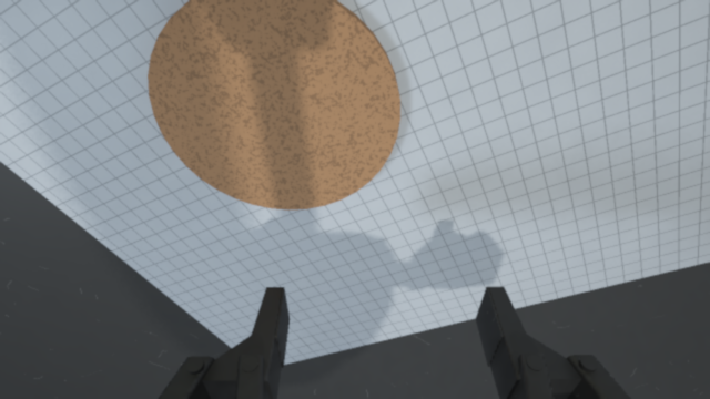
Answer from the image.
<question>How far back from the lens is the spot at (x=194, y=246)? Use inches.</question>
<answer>~8.1 in.</answer>
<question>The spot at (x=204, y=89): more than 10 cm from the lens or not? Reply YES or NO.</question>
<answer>YES.</answer>
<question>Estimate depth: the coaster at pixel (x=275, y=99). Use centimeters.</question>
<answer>~14.9 cm.</answer>
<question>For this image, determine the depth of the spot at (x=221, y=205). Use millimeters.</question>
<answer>~187 mm.</answer>
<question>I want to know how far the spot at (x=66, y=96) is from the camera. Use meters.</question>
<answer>~0.155 m.</answer>
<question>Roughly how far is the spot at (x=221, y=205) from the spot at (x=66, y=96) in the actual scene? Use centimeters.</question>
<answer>~7.0 cm.</answer>
